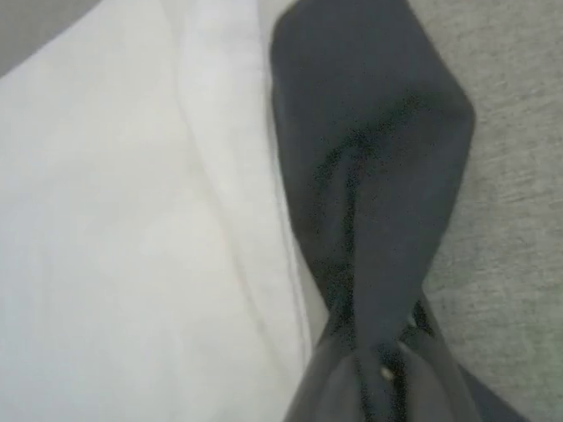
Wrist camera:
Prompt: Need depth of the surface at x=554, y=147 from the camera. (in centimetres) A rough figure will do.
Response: 8 centimetres

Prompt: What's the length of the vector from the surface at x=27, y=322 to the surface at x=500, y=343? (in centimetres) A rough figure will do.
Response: 17 centimetres

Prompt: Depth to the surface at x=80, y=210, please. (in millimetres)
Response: 166 millimetres

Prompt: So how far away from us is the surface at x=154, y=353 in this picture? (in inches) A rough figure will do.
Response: 6 inches

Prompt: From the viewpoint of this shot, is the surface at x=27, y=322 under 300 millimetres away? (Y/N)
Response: Y

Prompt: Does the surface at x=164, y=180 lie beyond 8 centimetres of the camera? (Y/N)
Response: Y

